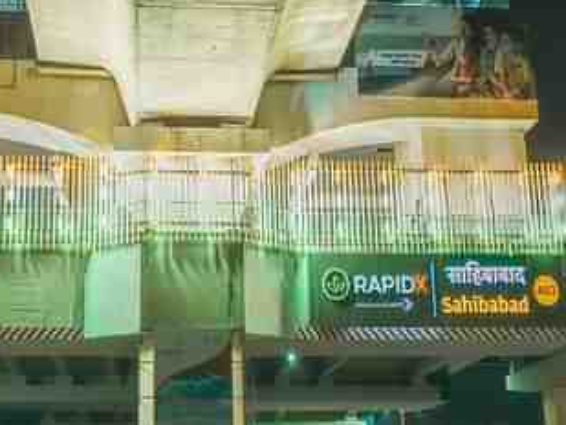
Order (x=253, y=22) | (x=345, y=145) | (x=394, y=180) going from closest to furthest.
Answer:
(x=253, y=22) → (x=394, y=180) → (x=345, y=145)

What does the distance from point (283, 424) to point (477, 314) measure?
23362 millimetres

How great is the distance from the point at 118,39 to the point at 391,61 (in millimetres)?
15170

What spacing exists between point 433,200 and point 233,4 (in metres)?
10.8

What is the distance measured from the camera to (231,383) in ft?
79.0

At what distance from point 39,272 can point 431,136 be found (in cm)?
1535

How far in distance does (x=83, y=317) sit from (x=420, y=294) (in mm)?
8755

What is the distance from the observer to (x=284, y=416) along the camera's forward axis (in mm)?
45310

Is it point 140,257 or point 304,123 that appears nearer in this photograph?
point 140,257

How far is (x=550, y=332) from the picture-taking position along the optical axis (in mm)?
25149

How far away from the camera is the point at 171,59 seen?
1939 cm

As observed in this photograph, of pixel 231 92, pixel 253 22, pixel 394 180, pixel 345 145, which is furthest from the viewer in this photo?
pixel 345 145

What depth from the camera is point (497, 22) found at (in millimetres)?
33841

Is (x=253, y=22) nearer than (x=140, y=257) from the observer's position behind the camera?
Yes

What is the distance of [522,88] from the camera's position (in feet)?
108

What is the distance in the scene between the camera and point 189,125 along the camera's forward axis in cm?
2332

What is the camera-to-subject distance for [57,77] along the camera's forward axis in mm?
27292

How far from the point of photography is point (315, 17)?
65.0 feet

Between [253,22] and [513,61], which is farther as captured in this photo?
[513,61]

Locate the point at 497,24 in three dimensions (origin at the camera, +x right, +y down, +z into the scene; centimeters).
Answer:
(764, -672, 3381)

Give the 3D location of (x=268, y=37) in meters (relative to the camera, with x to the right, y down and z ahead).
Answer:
(-0.29, -3.44, 18.24)

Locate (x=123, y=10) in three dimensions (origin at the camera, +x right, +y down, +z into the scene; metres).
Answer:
(-3.02, -3.83, 17.36)

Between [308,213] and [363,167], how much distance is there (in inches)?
86.6
